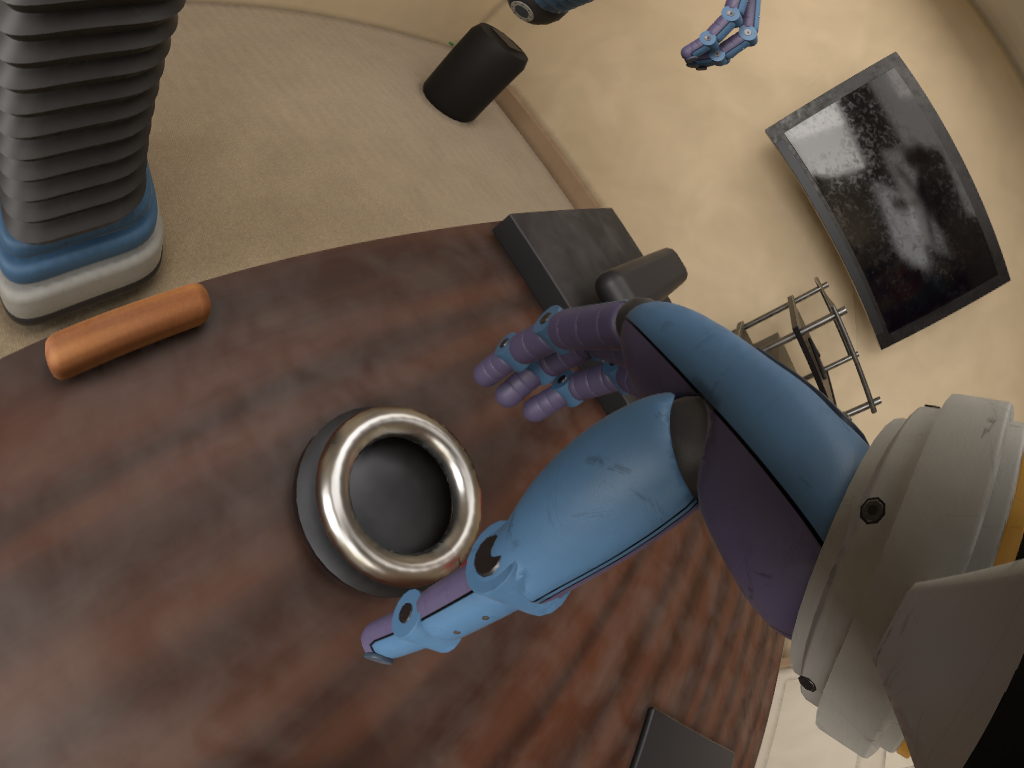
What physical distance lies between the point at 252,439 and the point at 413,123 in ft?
6.594

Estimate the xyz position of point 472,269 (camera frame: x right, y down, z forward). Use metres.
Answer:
(-0.036, -0.104, 0.391)

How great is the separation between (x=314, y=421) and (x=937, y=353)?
2885 mm

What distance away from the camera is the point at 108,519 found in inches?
5.37

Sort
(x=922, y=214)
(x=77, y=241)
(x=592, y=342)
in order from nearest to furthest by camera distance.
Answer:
(x=592, y=342) → (x=77, y=241) → (x=922, y=214)

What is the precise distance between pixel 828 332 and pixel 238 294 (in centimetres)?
265.8

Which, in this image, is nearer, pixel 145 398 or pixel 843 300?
pixel 145 398

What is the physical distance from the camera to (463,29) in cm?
234.3

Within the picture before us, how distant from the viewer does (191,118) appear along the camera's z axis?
96.3 cm

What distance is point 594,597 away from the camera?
13.04 inches

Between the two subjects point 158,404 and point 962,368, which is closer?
point 158,404

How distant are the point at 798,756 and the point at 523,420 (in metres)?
2.458

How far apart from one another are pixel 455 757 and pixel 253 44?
7.339ft

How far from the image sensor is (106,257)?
1.936ft

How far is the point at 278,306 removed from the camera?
24.5cm

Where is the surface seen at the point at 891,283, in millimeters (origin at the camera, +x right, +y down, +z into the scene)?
(1780, -471, 1483)

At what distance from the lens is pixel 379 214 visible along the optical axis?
1390 millimetres

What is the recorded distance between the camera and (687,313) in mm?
110

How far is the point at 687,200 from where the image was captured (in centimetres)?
221.4

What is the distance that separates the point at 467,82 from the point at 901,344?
271.7 centimetres

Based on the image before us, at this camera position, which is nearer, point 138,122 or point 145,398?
point 145,398

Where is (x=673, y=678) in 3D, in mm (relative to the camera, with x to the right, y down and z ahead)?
(164, 300, 357)

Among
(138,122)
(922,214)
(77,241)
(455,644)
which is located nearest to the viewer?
(455,644)
